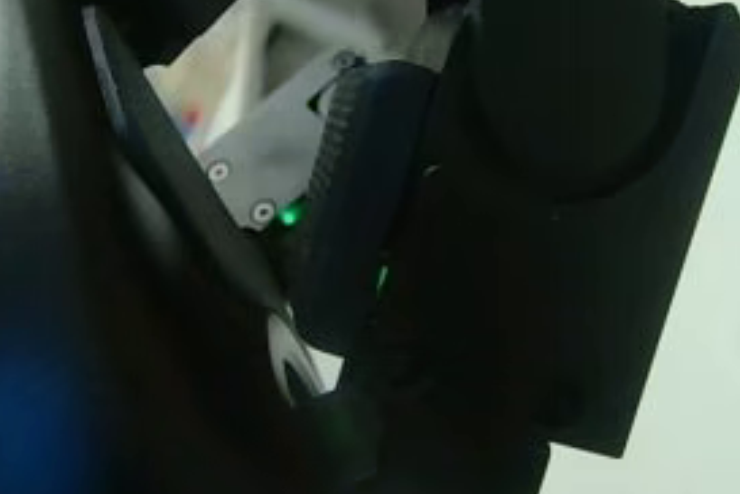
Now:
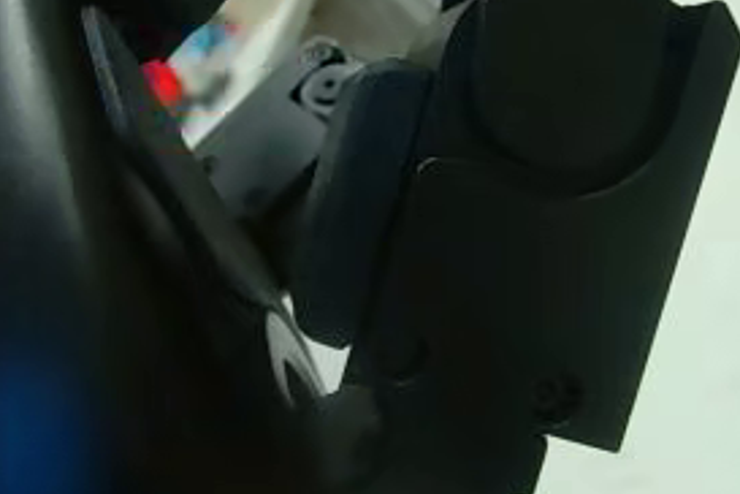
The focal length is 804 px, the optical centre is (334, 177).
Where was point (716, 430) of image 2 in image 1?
out of view
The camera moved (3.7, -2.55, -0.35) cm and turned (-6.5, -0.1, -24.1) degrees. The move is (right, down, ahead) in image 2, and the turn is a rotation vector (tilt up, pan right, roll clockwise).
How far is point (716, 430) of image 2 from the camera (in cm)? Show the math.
Same point in image 1: out of view, so can't triangulate
Estimated depth ≈ 21.4 cm
